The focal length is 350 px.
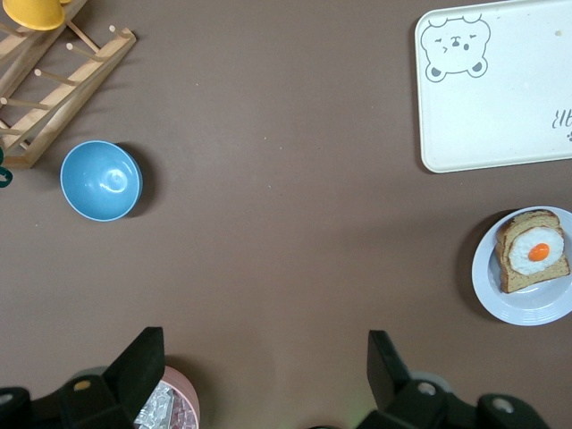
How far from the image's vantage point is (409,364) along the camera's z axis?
0.677 metres

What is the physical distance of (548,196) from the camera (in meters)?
0.619

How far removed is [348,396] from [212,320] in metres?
0.312

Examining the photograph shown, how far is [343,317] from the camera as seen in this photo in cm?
66.4

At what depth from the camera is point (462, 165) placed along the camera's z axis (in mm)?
609

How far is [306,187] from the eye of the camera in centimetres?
62.4

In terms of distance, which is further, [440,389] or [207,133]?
[207,133]

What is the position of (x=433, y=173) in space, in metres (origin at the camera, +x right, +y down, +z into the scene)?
(0.259, -0.080, 0.615)

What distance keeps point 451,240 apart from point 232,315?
0.435 metres

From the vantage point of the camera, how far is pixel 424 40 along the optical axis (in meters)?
0.576

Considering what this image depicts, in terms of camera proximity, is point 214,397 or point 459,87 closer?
point 459,87

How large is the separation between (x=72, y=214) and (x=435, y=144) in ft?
2.201

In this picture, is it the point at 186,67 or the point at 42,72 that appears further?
the point at 186,67

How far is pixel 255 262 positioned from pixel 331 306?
0.167 metres

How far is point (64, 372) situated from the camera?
2.271ft

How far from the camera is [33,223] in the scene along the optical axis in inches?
25.32

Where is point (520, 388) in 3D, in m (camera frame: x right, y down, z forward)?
(0.460, 0.337, 0.681)
